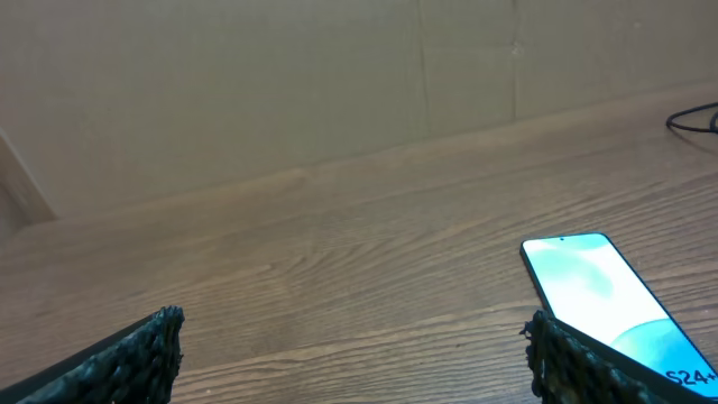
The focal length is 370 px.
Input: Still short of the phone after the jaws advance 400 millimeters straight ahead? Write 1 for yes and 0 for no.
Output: 0
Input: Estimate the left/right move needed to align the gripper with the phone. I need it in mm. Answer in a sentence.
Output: The left/right displacement of the phone relative to the tool tip is 182 millimeters right.
